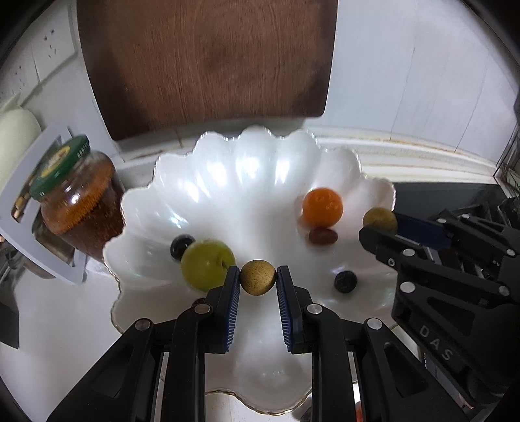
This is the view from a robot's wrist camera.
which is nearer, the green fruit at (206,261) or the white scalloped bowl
green fruit
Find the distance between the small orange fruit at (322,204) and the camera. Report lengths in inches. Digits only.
7.8
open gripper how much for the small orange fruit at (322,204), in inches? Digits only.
1.7
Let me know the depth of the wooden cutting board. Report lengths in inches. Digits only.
5.3
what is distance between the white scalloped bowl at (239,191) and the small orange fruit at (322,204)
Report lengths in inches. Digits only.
4.1
